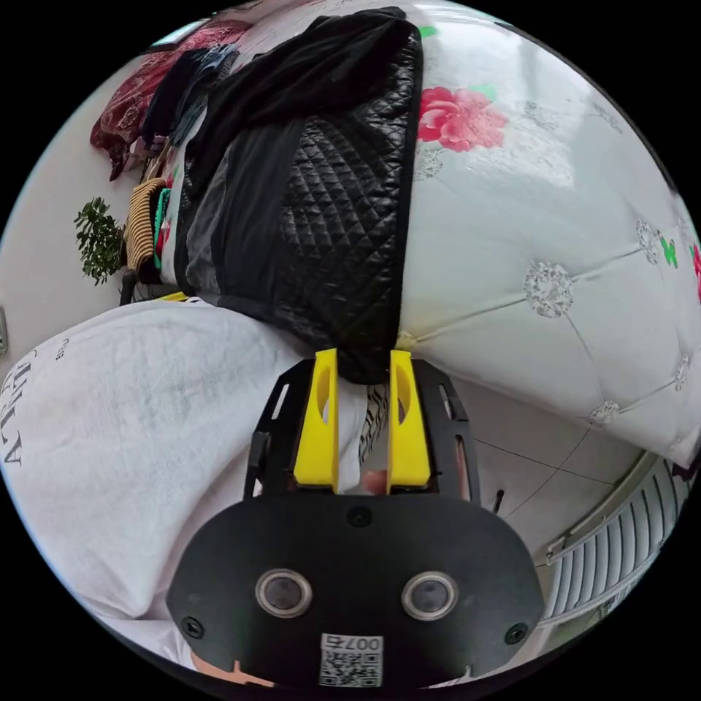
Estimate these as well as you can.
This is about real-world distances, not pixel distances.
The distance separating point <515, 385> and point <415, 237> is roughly 111 mm.
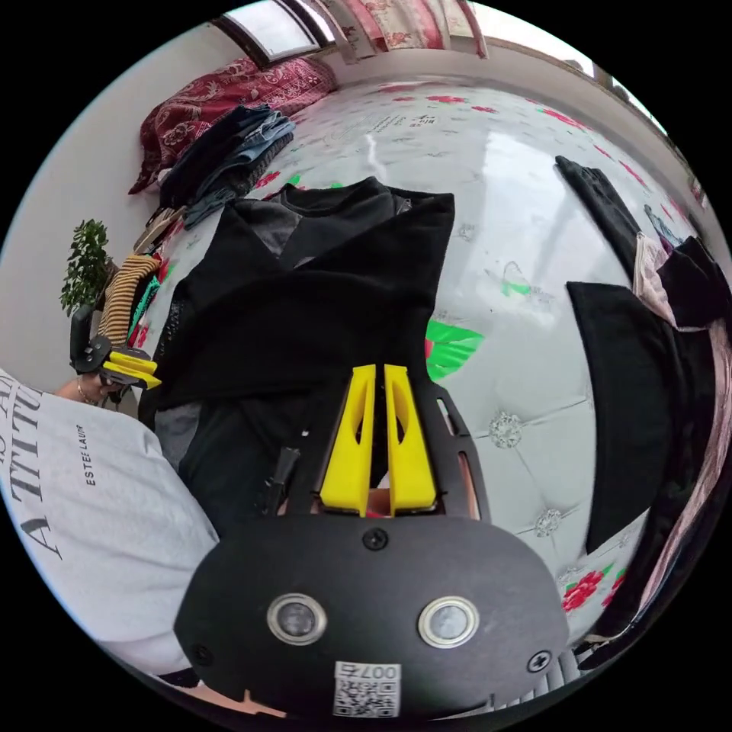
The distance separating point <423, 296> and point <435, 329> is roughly 35 mm.
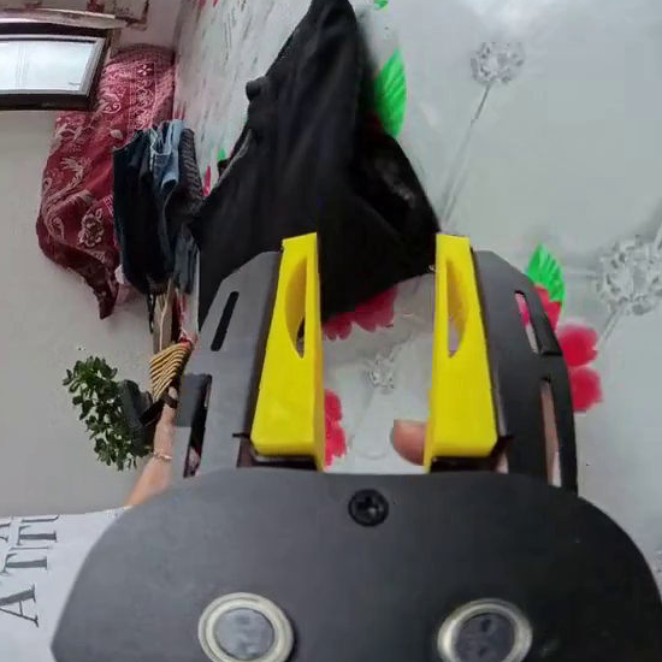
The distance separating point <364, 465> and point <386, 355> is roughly 118 mm.
